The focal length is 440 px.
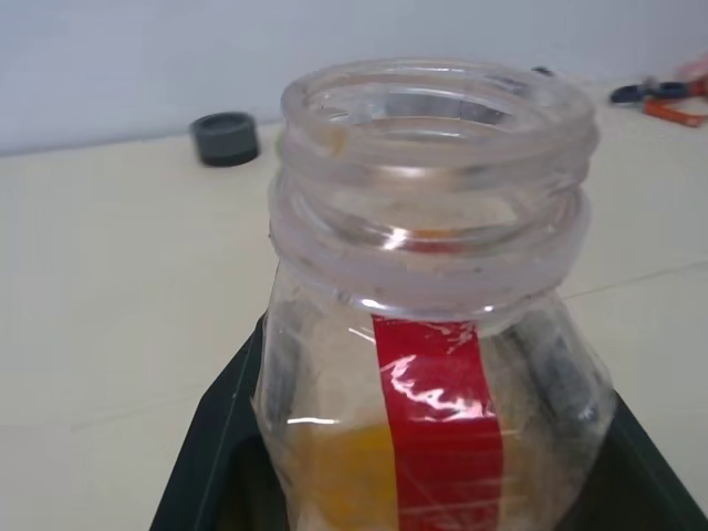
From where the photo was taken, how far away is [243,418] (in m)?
0.064

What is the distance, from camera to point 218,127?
1.432 feet

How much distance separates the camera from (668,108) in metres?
0.507

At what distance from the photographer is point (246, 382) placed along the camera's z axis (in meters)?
0.070

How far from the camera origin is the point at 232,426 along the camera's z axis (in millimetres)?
63
